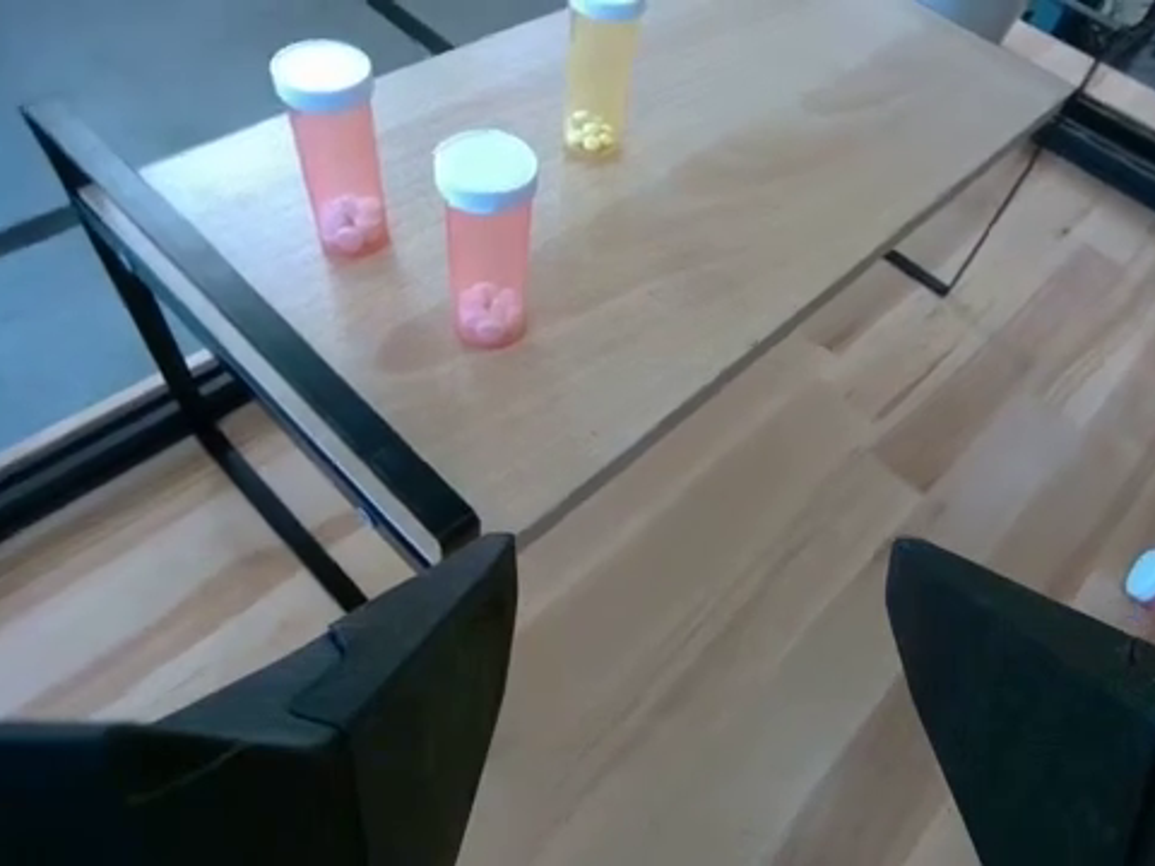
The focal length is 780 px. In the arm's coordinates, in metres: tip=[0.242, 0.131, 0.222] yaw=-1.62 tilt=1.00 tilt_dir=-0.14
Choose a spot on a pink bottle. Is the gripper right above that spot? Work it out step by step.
Pink bottle: pixel (323, 85)
Spot straight below the gripper: (591, 856)
Error right in the picture ≈ -0.096 m
Error up in the picture ≈ 0.151 m
Picture right, in the arm's axes = (cos(yaw), sin(yaw)) = (cos(-1.62), sin(-1.62)) = (-0.049, -0.999)
Picture up, in the arm's axes = (-sin(yaw), cos(yaw)) = (0.999, -0.049)
Move = error right × picture right + error up × picture up = -0.096 × (-0.049, -0.999) + 0.151 × (0.999, -0.049) = (0.156, 0.089) m
Goal = tip + move = (0.242, 0.131) + (0.156, 0.089) = (0.398, 0.220) m
Length of the move = √(0.156² + 0.089²) = 0.180 m
Lined up (within 0.02 m)? 0.180 ≥ 0.02, so no
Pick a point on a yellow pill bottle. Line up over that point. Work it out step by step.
Yellow pill bottle: pixel (590, 39)
Spot straight below the gripper: (591, 856)
Error right in the picture ≈ -0.025 m
Error up in the picture ≈ 0.226 m
Picture right, in the arm's axes = (cos(yaw), sin(yaw)) = (cos(-1.62), sin(-1.62)) = (-0.049, -0.999)
Picture up, in the arm's axes = (-sin(yaw), cos(yaw)) = (0.999, -0.049)
Move = error right × picture right + error up × picture up = -0.025 × (-0.049, -0.999) + 0.226 × (0.999, -0.049) = (0.227, 0.014) m
Goal = tip + move = (0.242, 0.131) + (0.227, 0.014) = (0.469, 0.145) m
Length of the move = √(0.227² + 0.014²) = 0.227 m
Lined up already (within 0.02 m)? 0.227 ≥ 0.02, so no
